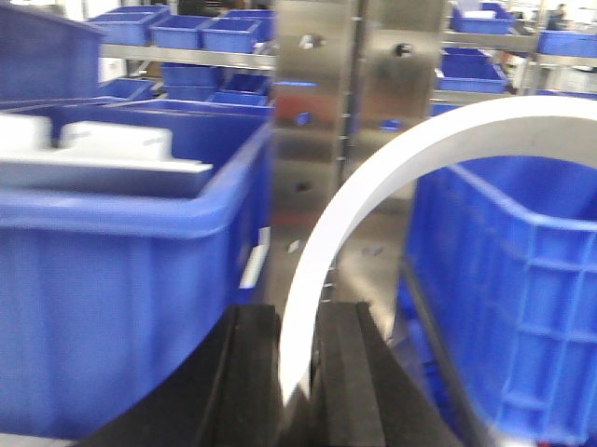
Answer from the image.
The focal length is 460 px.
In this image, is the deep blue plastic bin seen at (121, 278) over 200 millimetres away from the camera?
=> Yes
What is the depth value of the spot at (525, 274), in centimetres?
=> 29.9 centimetres
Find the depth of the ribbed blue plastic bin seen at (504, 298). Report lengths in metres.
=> 0.328 metres
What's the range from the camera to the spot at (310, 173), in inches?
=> 12.6 inches
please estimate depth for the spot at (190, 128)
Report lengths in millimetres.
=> 731 millimetres
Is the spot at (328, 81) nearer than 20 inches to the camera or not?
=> Yes
